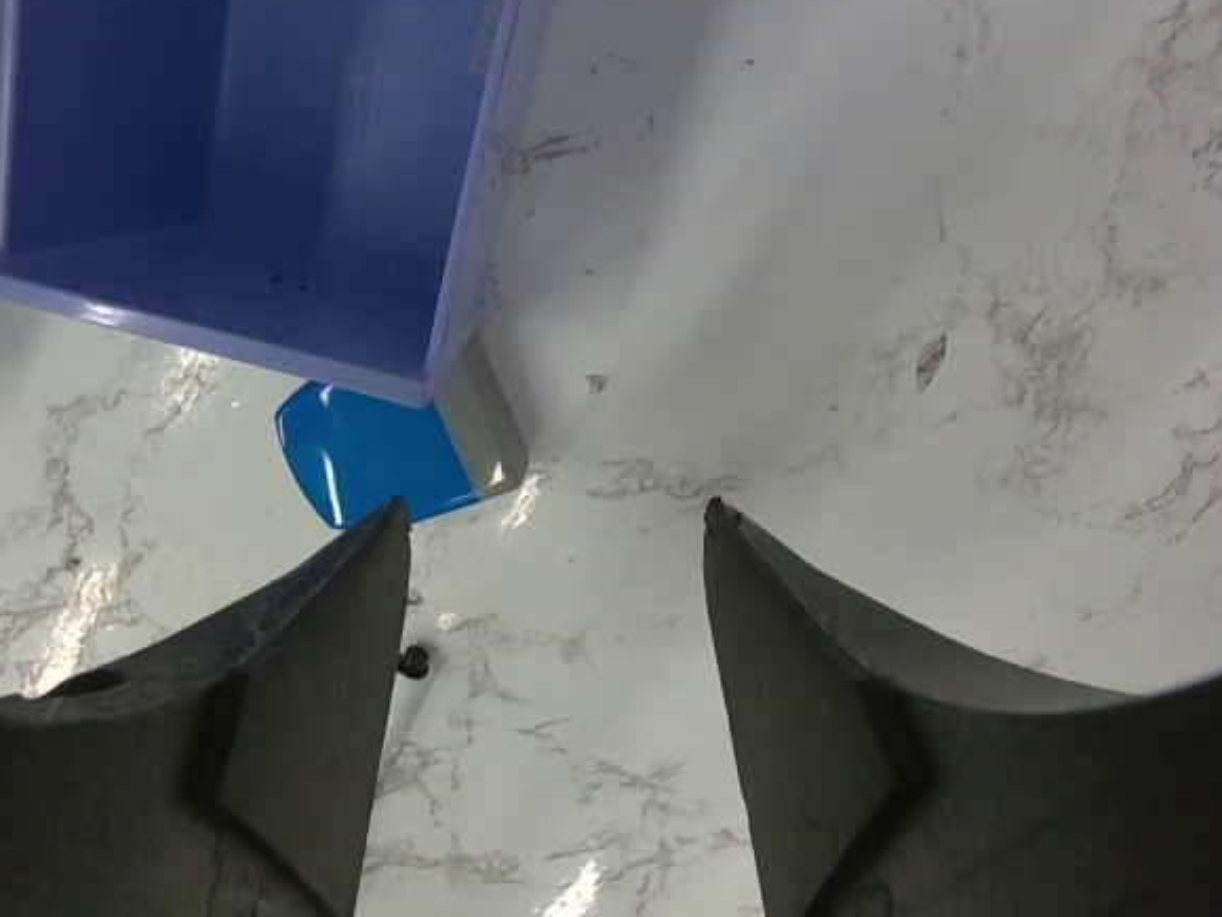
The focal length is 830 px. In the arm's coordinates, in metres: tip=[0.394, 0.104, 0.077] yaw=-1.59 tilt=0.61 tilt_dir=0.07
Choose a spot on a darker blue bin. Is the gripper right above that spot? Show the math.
Darker blue bin: at (247, 167)
Spot straight below the gripper: (572, 431)
Error right in the image ≈ -0.078 m
Error up in the image ≈ 0.065 m
Image right, in the arm's axes = (cos(yaw), sin(yaw)) = (cos(-1.59), sin(-1.59)) = (-0.019, -1.000)
Image up, in the arm's axes = (-sin(yaw), cos(yaw)) = (1.000, -0.019)
Move = error right * image right + error up * image up = -0.078 * (-0.019, -1.000) + 0.065 * (1.000, -0.019) = (0.066, 0.077) m
Target = tip + move = (0.394, 0.104) + (0.066, 0.077) = (0.460, 0.181) m
Distance to move = sqrt(0.066^2 + 0.077^2) = 0.101 m
Lined up (within 0.02 m)? 0.101 >= 0.02, so no
